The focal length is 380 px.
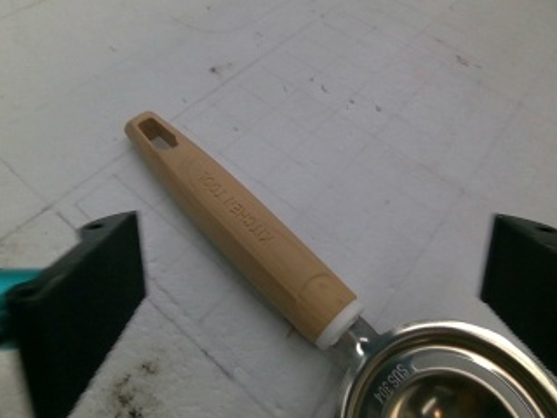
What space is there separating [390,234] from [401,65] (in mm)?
114

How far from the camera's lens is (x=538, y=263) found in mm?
78

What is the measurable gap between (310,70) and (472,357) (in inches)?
6.17

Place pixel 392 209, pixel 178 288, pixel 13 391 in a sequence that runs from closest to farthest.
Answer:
pixel 13 391
pixel 178 288
pixel 392 209

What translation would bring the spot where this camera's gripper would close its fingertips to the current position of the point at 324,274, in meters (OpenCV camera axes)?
(0.006, 0.014, 0.010)

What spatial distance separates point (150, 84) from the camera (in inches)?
7.47

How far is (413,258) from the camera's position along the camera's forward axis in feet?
0.49

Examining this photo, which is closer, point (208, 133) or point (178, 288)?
point (178, 288)

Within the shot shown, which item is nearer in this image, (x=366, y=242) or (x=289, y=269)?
(x=289, y=269)

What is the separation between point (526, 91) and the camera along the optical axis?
215 mm

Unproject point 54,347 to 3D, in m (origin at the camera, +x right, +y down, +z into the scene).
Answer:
(-0.037, 0.023, 0.062)

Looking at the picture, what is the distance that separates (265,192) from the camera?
161 mm

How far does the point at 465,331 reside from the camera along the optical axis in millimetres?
123

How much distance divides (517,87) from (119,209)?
0.730ft

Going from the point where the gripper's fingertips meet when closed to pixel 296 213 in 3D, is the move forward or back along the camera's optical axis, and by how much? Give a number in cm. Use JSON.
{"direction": "forward", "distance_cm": 4.3}

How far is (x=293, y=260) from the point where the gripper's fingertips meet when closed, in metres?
0.02

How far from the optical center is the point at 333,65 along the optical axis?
21.1 centimetres

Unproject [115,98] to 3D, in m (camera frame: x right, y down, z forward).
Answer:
(-0.079, -0.054, 0.183)

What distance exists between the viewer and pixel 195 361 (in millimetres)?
123

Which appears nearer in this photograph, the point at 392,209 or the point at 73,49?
the point at 392,209

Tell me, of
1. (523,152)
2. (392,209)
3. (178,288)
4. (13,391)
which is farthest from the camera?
(523,152)

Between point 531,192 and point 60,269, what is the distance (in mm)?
191

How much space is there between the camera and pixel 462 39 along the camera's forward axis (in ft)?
0.78

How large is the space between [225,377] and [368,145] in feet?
0.39

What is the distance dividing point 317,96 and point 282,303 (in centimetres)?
11.6

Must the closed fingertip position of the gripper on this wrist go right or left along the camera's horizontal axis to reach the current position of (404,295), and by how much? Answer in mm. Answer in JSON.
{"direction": "right", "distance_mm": 39}

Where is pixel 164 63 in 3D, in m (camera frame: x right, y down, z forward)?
(-0.060, -0.077, 0.199)
